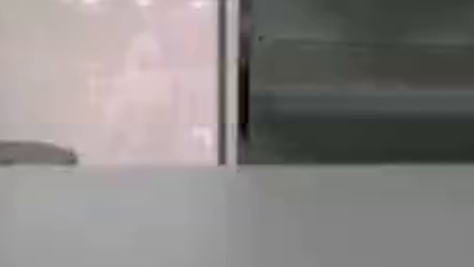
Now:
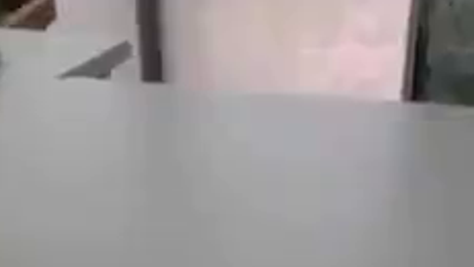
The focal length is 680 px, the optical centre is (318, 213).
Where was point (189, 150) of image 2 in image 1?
[6, 266]
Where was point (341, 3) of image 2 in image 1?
[140, 38]
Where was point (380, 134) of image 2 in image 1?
[239, 215]
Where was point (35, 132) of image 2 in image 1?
out of view
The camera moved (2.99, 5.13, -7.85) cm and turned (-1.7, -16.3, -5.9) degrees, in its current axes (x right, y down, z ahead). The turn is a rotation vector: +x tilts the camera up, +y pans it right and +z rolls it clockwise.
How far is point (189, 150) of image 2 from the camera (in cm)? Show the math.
Same point in image 1: (6, 266)
Lens distortion: small
Without the rotation = (6, 266) rotated by (1.7, 16.3, 5.9) degrees = (216, 222)
Disparity in y = 222 - 150 = 72 px
Pixels from centre = 222 - 213 = 9 px
Depth = (focal length * move down - pixels from centre * move ahead) / disparity = (680 * 5.13 - 9 * (-7.85)) / 72 = (3488.4 - (-70.65)) / 72 = 3559.05 / 72 = 49.4 cm
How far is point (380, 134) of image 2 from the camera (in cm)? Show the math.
Same point in image 1: (239, 215)
Lens distortion: small
Without the rotation = (239, 215) rotated by (1.7, 16.3, 5.9) degrees = (435, 197)
Disparity in y = 197 - 134 = 63 px
Pixels from centre = 197 - 213 = -16 px
Depth = (focal length * move down - pixels from centre * move ahead) / disparity = (680 * 5.13 - (-16) * (-7.85)) / 63 = (3488.4 - 125.6) / 63 = 3362.8 / 63 = 53.4 cm
